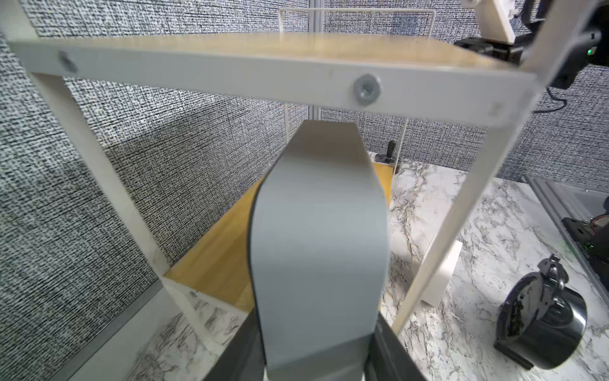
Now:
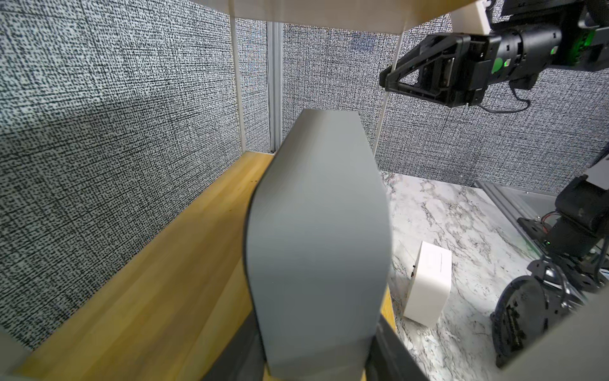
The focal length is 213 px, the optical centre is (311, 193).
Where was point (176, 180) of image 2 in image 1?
[232, 167]
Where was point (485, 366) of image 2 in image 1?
[482, 345]
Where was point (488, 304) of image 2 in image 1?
[501, 296]
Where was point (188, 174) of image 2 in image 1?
[240, 162]
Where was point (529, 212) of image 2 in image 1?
[581, 213]
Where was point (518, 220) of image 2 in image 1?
[563, 220]
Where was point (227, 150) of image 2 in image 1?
[271, 141]
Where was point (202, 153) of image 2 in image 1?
[251, 144]
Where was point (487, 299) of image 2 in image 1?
[501, 292]
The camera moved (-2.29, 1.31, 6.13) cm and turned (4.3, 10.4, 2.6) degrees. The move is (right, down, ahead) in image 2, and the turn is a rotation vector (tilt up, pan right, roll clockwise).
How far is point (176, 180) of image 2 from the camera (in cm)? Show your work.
In image 1: (232, 167)
Lens distortion: small
With the camera's turn undone = (232, 167) rotated by (-4.3, -10.4, -2.6) degrees = (184, 186)
Parallax in x = 184 - 176 = 8 px, too small to triangulate
Estimated depth ≈ 42.3 cm
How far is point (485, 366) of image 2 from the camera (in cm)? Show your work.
In image 1: (482, 345)
Lens distortion: small, but non-square pixels can throw off triangulation
Estimated depth ≈ 27.0 cm
